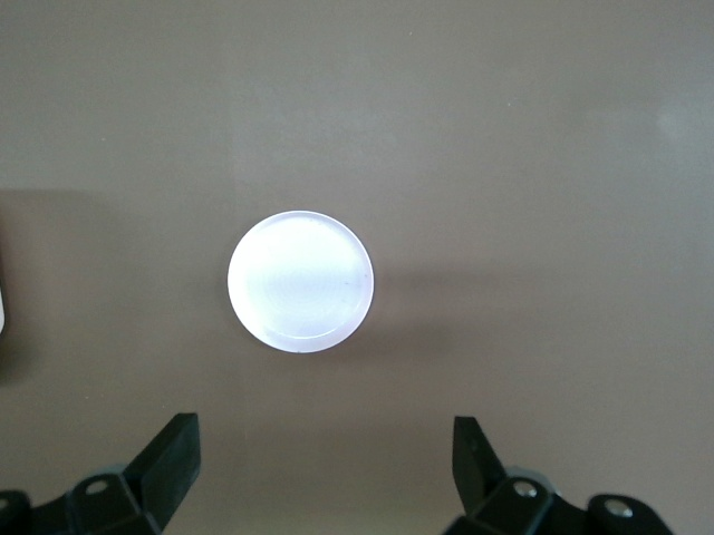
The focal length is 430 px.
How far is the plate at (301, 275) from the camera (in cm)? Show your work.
Actual size ≈ 18.6 cm
Opposite edges: (228, 281), (373, 281)
Size in pixels = 373 − 228 = 145 px
Distance = focal length × actual size / size in pixels = 430 × 18.6 / 145 = 55.2 cm
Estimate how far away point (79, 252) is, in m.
0.554
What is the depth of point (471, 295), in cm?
58.0
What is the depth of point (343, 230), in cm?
54.7
